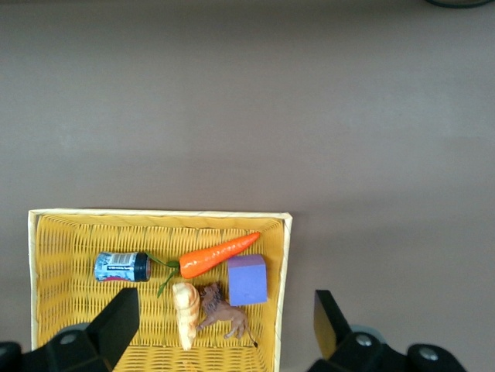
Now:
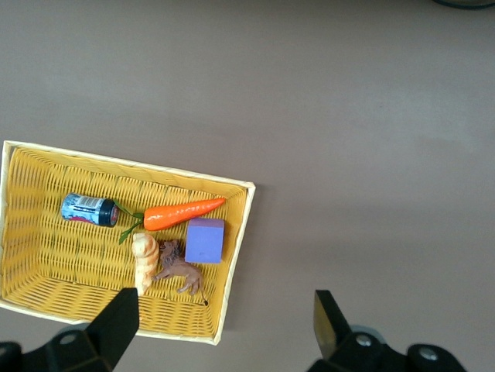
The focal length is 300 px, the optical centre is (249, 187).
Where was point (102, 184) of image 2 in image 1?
[130, 237]
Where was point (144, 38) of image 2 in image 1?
[154, 84]
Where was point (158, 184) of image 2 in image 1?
[189, 228]
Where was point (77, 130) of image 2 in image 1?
[98, 186]
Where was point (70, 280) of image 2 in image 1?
hidden
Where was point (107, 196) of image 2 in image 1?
[138, 249]
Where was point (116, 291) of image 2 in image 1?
[159, 346]
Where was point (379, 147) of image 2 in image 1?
[405, 155]
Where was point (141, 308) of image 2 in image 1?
[189, 361]
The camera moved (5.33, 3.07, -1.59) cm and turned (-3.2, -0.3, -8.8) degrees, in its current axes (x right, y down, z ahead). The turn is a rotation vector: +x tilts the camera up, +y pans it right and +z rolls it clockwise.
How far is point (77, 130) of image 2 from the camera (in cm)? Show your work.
Match in image 1: (98, 186)
Lens distortion: small
Without the rotation = (98, 186) rotated by (3.2, 0.3, 8.8) degrees = (103, 146)
Disparity in x = 103 − 77 = 26 px
Pixels from centre = 103 − 249 = -146 px
Depth = (focal length × move right − pixels from centre × move ahead) / disparity = (300 × 5.33 − (-146) × (-1.59)) / 26 = (1599 − 232.14) / 26 = 1366.86 / 26 = 52.6 cm
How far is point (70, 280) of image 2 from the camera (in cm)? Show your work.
Match in image 1: hidden, so can't triangulate
Estimated depth ≈ 55.6 cm
